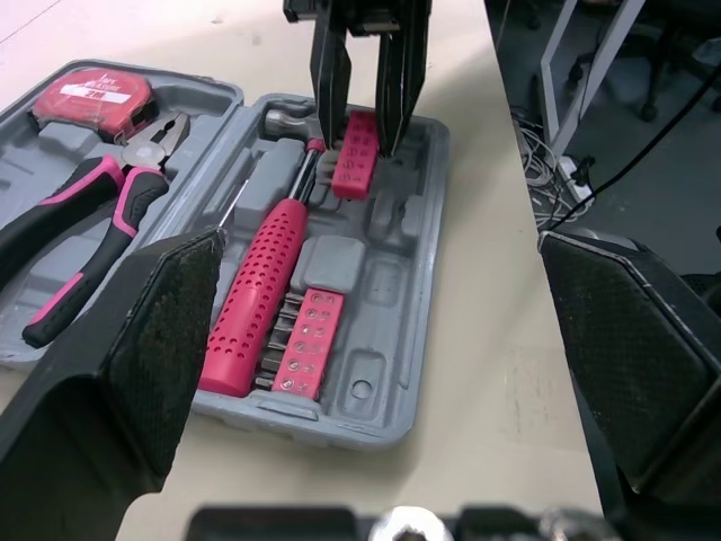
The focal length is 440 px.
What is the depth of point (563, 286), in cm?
9.0
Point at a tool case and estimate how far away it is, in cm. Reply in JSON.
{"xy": [374, 365], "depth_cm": 18.1}
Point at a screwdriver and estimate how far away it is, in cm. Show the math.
Location: (259, 284)
Edges: (244, 258), (290, 275)
Size in pixels = √((290 − 244)² + (275 − 258)²) = 49 px
Physical size ≈ 2.1 cm
Depth = focal length × physical size ÷ size in pixels = 440 × 2.1 ÷ 49 = 18.9 cm
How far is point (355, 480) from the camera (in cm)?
15.6
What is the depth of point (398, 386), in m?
0.157
